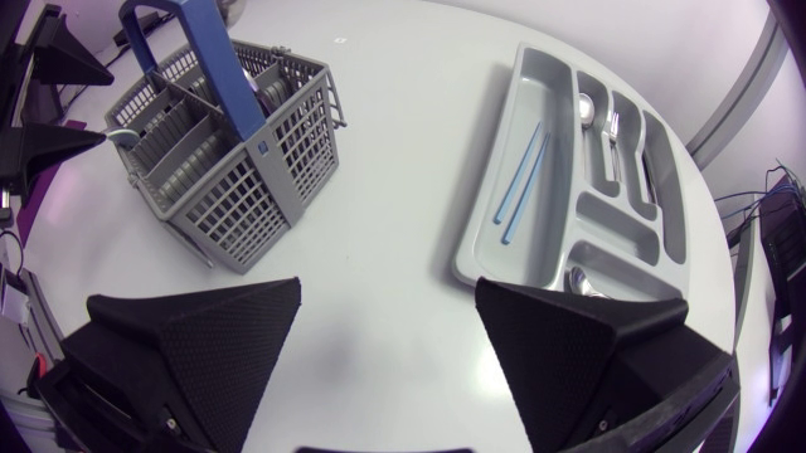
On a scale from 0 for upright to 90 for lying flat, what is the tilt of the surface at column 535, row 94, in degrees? 88°
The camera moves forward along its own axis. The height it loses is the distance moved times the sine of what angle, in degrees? 64°
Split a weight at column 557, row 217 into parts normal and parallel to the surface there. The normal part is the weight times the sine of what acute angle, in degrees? 5°
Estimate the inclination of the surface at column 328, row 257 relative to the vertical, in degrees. 90°
